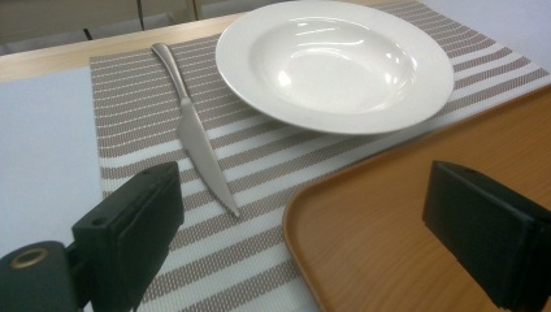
How much farther from the viewer is the mat near <150, 98> than the tray near <402, 259> (inches)? Return JSON. Answer: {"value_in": 3.5}
What's the camera's distance to the spot at pixel <497, 90> (inches)? Return JSON. Answer: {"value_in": 11.2}
Now find how far the spot at pixel <164, 147> is from the mat near <150, 98>. (Unit: inches) Return JSON. Answer: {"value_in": 2.6}
quick q: the knife near <195, 139> farther from cam than the spot at pixel <533, 258>? Return JSON. Answer: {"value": true}
The spot at pixel <283, 252> vs the plate near <334, 61>, which is nearer the lens? Return JSON. Answer: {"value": "spot at pixel <283, 252>"}
Report the depth value at the spot at pixel <133, 224>. (Unit: inches) Return JSON. Answer: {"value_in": 2.6}
What's the z-distance of the spot at pixel <61, 182> from the camera (inches)? Return JSON. Answer: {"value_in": 7.7}
